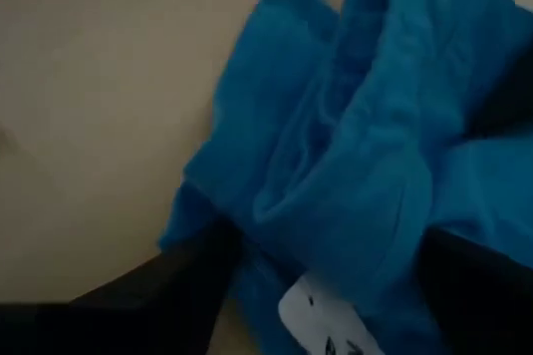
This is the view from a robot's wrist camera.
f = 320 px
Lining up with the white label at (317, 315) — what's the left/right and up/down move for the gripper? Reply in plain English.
Needs 0.3 cm to the left and 1.4 cm down to point at the white label at (317, 315).

